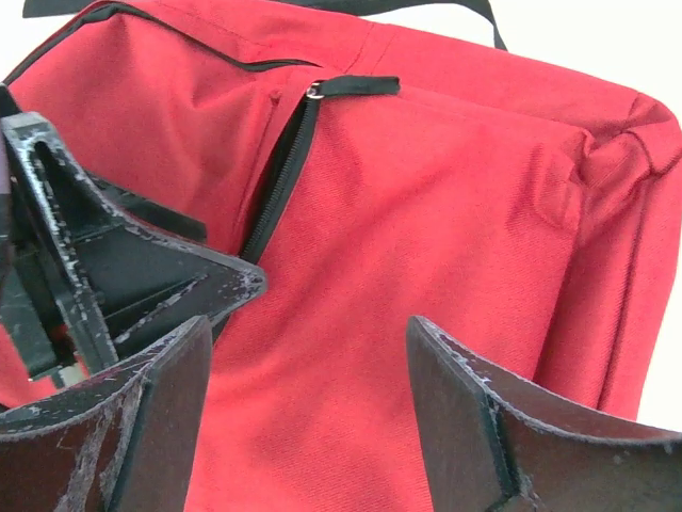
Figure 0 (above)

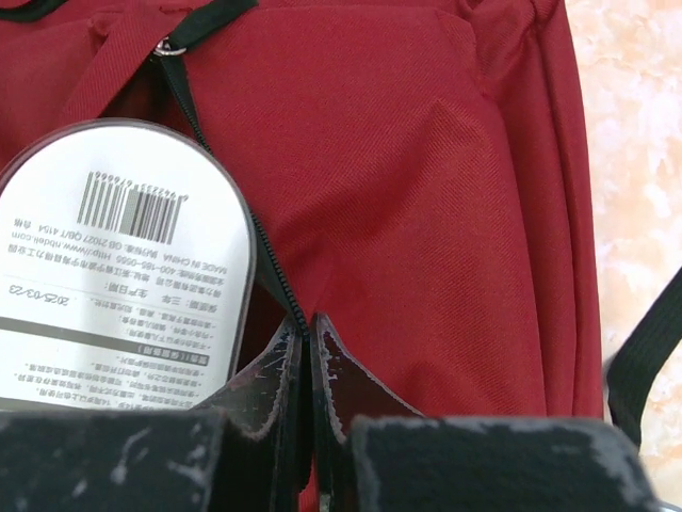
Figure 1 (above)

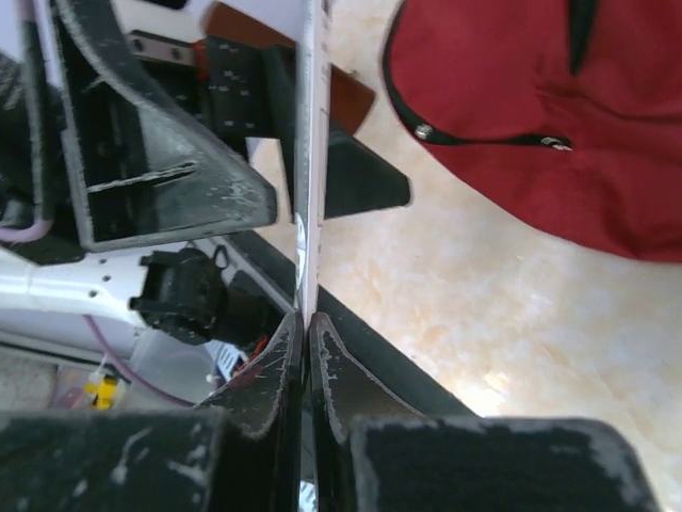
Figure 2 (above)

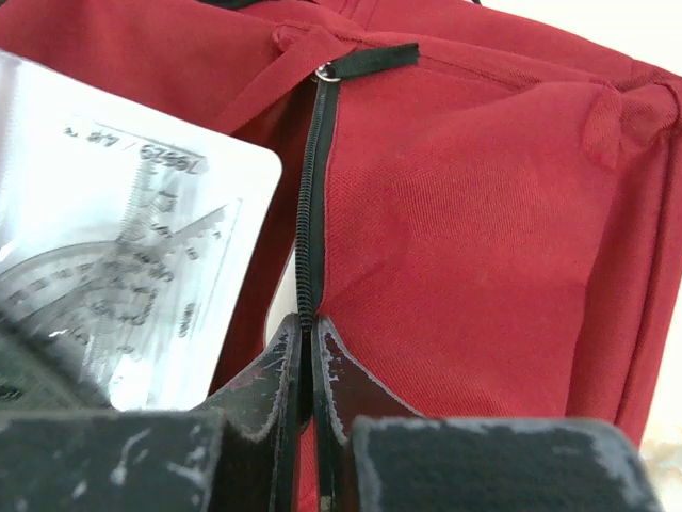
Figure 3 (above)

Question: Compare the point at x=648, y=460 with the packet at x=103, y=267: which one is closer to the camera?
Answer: packet at x=103, y=267

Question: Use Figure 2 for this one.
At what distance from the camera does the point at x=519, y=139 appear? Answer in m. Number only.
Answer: 0.314

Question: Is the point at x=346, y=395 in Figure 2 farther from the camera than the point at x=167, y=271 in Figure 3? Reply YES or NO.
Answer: NO.

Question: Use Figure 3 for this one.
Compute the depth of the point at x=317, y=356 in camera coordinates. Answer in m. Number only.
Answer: 0.105

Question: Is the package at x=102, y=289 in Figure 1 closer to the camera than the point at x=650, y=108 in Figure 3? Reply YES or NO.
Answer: YES.

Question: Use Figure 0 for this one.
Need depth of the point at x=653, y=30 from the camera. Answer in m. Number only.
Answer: 0.338

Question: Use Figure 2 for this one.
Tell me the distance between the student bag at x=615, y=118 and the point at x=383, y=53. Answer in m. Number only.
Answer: 0.224

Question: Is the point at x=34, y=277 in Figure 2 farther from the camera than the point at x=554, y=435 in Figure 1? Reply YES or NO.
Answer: YES.

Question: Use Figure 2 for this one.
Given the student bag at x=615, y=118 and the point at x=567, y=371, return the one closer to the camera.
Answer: student bag at x=615, y=118

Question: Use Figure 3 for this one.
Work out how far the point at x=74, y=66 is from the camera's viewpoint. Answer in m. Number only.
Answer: 0.244

